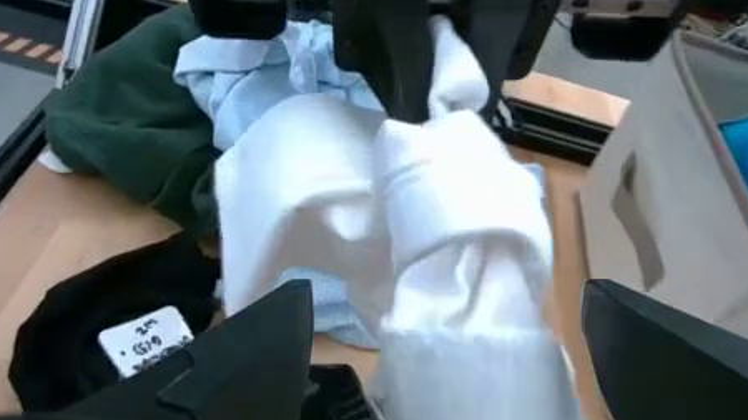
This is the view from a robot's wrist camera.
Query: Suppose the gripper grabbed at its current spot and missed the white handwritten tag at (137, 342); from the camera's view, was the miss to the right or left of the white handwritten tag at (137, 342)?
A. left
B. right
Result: B
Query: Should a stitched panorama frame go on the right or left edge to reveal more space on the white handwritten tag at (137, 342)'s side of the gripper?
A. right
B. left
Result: B
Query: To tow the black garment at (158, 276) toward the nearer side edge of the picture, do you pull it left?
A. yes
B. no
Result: A
